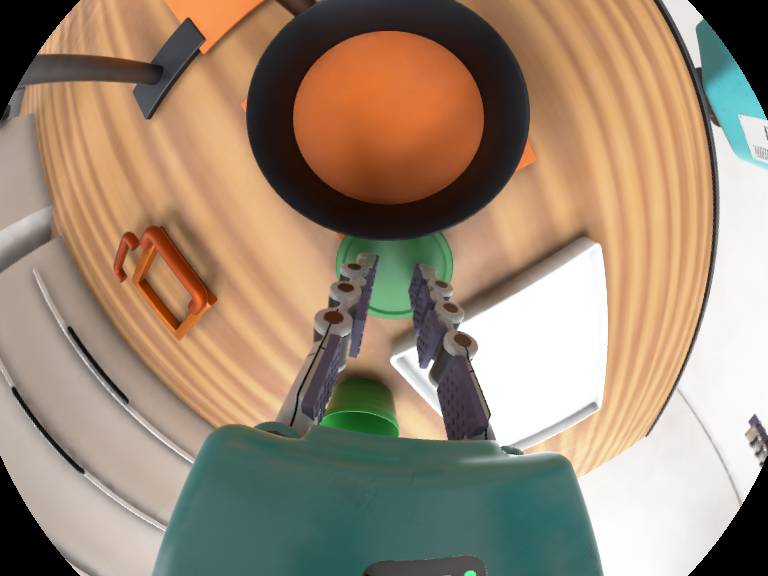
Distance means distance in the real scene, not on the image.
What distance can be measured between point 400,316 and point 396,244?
5.8cm

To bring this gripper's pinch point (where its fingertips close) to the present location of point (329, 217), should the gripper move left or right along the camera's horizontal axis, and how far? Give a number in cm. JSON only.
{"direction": "left", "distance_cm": 3.6}

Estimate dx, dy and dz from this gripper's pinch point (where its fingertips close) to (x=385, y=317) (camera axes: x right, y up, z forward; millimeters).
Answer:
(-5, -23, 46)

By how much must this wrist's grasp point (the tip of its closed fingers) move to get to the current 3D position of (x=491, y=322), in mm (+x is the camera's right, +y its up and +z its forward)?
(86, -30, 52)

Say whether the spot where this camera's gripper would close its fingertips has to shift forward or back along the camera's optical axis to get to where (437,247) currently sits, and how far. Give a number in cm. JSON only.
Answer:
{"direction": "forward", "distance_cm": 2.0}

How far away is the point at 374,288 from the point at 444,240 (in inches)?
2.42

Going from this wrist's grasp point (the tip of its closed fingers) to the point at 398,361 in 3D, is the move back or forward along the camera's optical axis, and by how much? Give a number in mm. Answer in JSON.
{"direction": "forward", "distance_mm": 59}

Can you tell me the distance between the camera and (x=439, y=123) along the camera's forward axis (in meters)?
0.13

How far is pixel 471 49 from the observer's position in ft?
0.31

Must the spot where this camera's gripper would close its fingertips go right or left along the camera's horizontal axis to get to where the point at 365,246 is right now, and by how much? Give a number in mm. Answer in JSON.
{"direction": "left", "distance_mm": 19}

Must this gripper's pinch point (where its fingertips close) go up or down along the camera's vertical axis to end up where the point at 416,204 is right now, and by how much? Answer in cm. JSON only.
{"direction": "up", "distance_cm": 5.2}

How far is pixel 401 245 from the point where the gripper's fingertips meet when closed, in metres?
0.04

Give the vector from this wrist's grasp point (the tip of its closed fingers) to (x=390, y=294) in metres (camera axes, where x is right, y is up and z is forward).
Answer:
(-0.001, -0.005, 0.038)

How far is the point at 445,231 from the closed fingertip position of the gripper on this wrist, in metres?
0.06

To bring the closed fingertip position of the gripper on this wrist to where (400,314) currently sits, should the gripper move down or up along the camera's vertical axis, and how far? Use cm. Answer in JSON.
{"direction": "down", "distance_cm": 2.1}

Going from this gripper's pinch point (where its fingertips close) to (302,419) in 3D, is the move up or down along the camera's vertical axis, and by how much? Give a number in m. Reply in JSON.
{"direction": "down", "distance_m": 0.036}

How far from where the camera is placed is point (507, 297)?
170 millimetres

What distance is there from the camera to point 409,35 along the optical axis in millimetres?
101

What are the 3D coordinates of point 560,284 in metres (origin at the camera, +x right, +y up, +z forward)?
(0.153, 0.003, 0.182)

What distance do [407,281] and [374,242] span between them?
0.04 m
